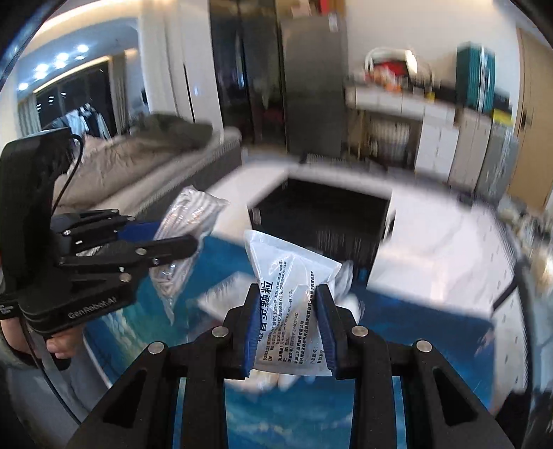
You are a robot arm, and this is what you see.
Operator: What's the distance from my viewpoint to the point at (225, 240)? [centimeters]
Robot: 33.3 cm from the camera.
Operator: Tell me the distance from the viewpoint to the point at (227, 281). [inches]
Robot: The camera is 10.6 in from the point at (227, 281).
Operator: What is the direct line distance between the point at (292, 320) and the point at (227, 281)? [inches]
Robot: Somewhere around 6.9 in.
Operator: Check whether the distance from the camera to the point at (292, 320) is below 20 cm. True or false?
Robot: True.
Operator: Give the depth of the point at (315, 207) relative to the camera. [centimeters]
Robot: Roughly 37.2 cm from the viewpoint.
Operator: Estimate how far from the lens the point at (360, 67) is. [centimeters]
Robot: Roughly 149.6 cm from the viewpoint.
